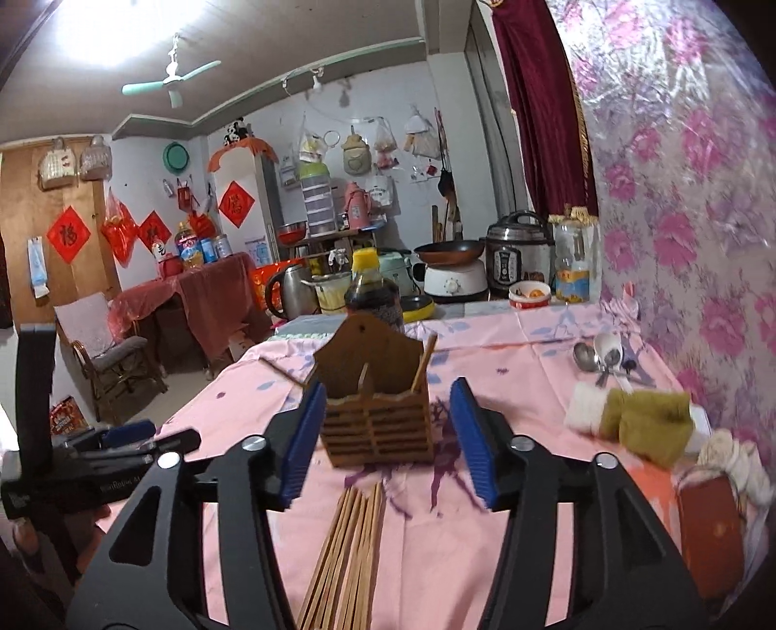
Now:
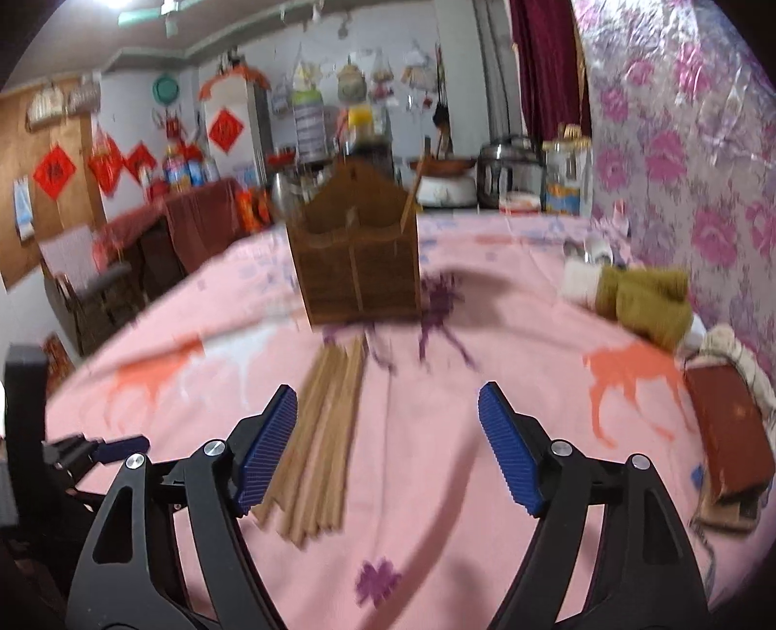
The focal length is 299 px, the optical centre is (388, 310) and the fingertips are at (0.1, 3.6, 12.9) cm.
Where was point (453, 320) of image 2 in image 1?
[463, 462]
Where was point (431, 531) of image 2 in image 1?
out of view
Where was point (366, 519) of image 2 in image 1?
out of view
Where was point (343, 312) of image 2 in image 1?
[361, 455]
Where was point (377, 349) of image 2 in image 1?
[393, 494]
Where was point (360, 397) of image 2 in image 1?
[379, 543]
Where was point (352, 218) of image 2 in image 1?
[363, 376]
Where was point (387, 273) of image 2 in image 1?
[400, 426]
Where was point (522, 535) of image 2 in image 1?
out of view
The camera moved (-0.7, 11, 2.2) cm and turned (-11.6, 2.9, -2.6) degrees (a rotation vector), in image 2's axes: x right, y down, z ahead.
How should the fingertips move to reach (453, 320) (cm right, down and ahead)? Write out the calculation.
Match in image 1: (463, 462)
Lens distortion: too large to triangulate
Depth ~ 35.1 cm
Right of the camera = (x - centre x) * depth / focal length = (453 - 388) * 35.1 / 299 = 7.6 cm
Down from the camera = (y - centre y) * depth / focal length = (320 - 310) * 35.1 / 299 = 1.2 cm
Offset = (right, down, depth) - fingertips = (7.6, 1.2, 35.1) - (0.1, 3.6, 12.9) = (7.5, -2.4, 22.2) cm
Would closing now pinch that exact spot? no
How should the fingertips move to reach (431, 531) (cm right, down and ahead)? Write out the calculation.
Match in image 1: out of view, so can't triangulate
Depth ~ 14.6 cm
Right of the camera ~ 2.6 cm
Down from the camera ~ 13.7 cm
Offset = (right, down, depth) - fingertips = (2.6, 13.7, 14.6) - (0.1, 3.6, 12.9) = (2.5, 10.1, 1.7) cm
Would closing now pinch that exact spot? no
